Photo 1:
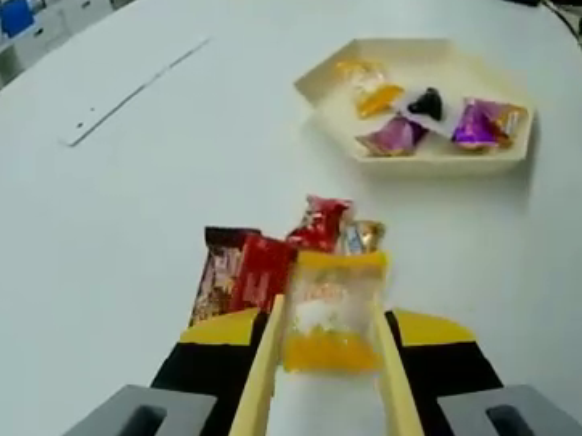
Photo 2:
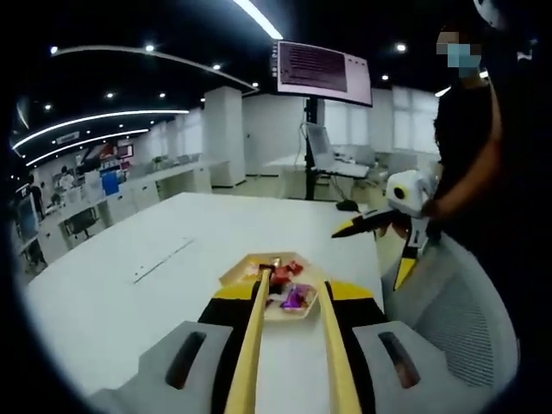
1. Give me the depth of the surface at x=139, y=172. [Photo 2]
2901 mm
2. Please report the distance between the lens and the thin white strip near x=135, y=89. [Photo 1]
397 mm
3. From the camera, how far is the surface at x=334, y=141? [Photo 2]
4395 mm
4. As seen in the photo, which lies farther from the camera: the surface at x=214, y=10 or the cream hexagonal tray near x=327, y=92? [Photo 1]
the surface at x=214, y=10
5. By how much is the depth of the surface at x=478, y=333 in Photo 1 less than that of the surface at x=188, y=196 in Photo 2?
928 mm
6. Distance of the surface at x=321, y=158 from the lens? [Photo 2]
960 mm
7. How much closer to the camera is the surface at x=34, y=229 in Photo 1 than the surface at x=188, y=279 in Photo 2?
113 mm
